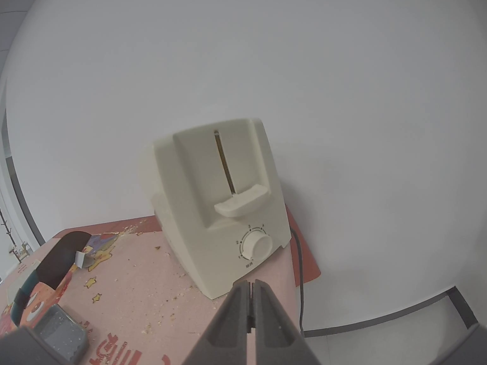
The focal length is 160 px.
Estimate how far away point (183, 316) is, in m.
0.138
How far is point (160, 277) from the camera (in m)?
0.196
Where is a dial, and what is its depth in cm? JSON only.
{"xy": [256, 247], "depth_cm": 15.4}
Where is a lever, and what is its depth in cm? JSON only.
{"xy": [241, 200], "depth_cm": 14.3}
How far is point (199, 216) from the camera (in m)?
0.129
